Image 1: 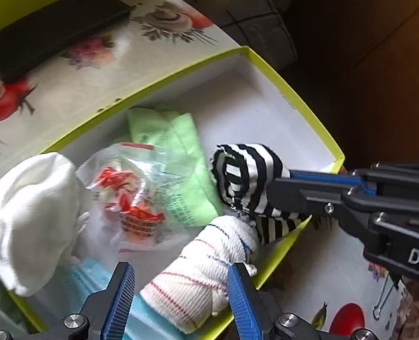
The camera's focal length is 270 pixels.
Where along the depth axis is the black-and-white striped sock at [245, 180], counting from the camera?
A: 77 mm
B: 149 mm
B
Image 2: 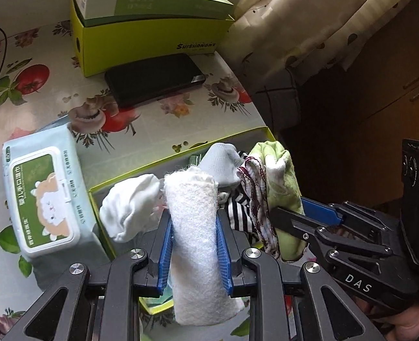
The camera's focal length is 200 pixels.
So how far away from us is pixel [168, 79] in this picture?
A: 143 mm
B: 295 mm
B
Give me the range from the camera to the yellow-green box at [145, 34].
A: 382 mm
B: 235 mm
B
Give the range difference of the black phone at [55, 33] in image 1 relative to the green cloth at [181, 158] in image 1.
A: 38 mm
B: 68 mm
A
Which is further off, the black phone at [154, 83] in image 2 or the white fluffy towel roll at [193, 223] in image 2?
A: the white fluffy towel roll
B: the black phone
B
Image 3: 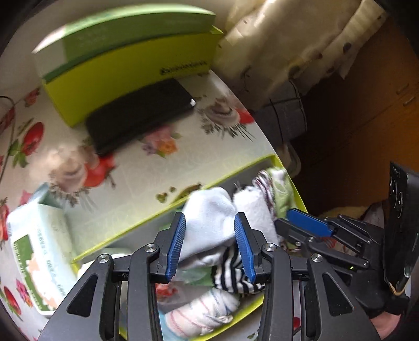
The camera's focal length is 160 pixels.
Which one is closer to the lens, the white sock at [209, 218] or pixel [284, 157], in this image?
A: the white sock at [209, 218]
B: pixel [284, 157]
A
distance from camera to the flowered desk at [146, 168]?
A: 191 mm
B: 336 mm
A
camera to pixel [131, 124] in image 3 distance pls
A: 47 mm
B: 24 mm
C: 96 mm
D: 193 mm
D
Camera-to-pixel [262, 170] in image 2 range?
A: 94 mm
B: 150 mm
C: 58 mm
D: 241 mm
B
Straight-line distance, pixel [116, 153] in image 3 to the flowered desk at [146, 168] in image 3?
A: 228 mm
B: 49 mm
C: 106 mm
B
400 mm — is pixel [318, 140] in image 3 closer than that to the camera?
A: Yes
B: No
B
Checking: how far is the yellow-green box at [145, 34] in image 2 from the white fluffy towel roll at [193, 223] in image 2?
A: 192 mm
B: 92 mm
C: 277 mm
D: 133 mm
C
